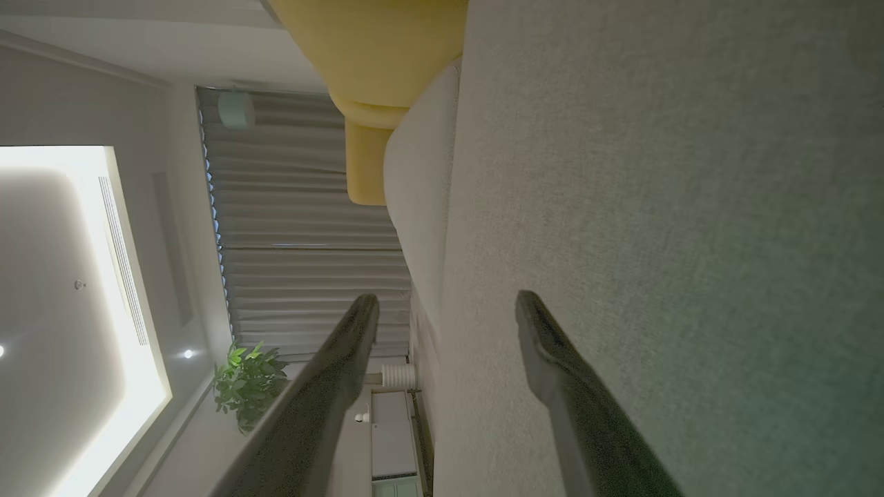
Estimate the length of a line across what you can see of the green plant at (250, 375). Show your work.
Physical span ≈ 76.2 cm
Opposite edges: (226, 412), (268, 350)
Span in the image = √((268 − 226)² + (412 − 350)²) = 75 px
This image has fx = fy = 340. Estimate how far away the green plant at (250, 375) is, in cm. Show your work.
Distance = focal length × physical span / span in the image = 340 × 76.2 / 75 = 345.4 cm
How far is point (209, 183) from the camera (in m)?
3.375
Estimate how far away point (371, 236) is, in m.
3.853
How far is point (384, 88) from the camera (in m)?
1.068
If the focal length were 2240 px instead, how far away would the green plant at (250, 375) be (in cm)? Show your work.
Distance = focal length × physical span / span in the image = 2240 × 76.2 / 75 = 2275.8 cm
